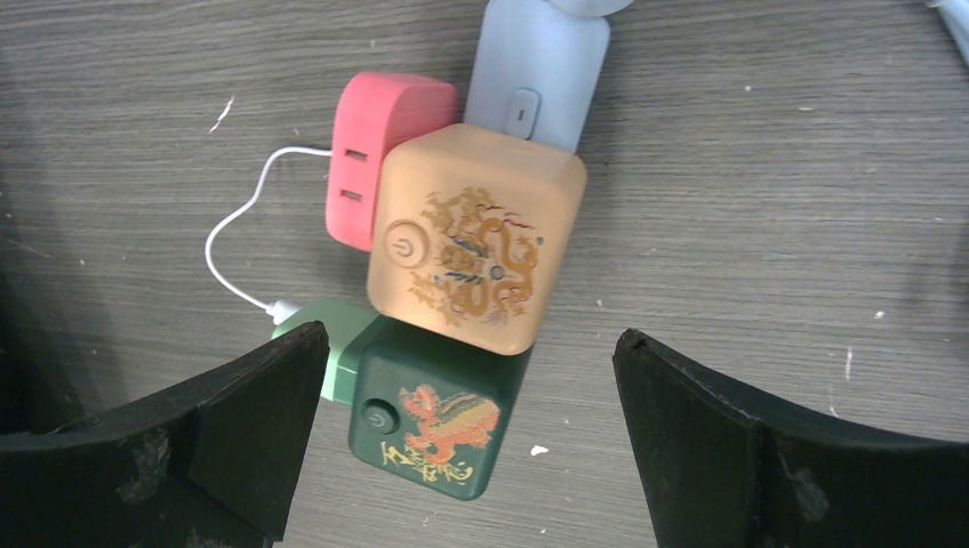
Q1. If this photo were rotated 90 degrees clockwise, would the pink plug be below or above the grey socket strip?
1) below 2) above
A1. 2

Q2. After turning the printed photo 360 degrees, which side of the pink plug is the grey socket strip on, right or left?
1) right 2) left
A2. 1

